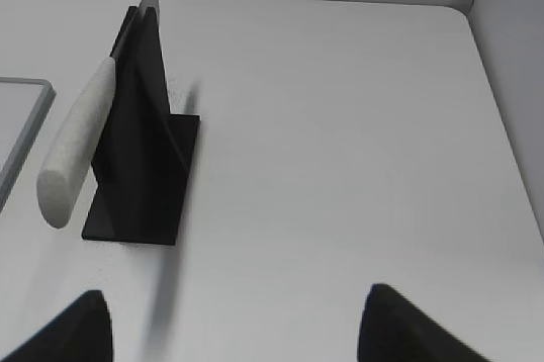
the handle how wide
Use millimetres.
23
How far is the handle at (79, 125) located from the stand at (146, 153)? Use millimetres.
122
